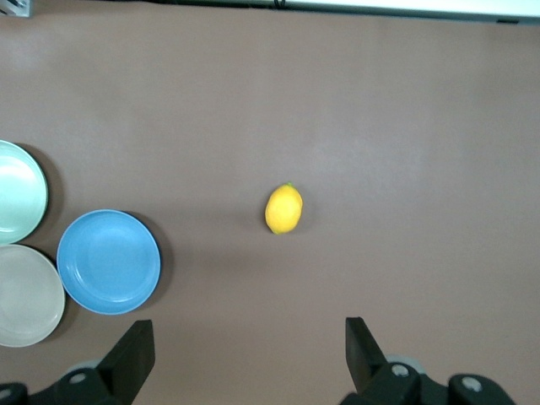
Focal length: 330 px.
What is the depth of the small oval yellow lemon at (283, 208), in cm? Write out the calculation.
Real size ≈ 8.8 cm
Edges: (272, 232), (295, 187)
Apparent size = √((295 - 272)² + (232 - 187)²) = 51 px
Distance from the camera = focal length · real size / apparent size = 330 · 8.8 / 51 = 56.9 cm
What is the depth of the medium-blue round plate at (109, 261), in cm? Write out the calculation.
Real size ≈ 20.1 cm
Edges: (108, 209), (108, 315)
Apparent size = 315 - 209 = 106 px
Distance from the camera = focal length · real size / apparent size = 330 · 20.1 / 106 = 62.6 cm
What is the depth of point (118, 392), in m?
0.114
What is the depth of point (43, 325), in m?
0.639
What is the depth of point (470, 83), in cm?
57.5
